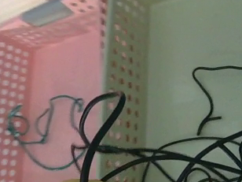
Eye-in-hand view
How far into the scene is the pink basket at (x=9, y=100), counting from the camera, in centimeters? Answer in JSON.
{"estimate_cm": 45.8}

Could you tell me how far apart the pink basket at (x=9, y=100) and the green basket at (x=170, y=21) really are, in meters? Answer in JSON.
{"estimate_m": 0.262}

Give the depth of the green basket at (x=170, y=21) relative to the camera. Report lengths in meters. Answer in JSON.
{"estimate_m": 0.386}

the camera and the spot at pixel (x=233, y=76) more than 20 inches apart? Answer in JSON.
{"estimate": false}

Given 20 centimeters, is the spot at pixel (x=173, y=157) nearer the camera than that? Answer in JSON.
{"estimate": false}

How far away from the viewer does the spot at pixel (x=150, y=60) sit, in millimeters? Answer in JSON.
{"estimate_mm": 388}

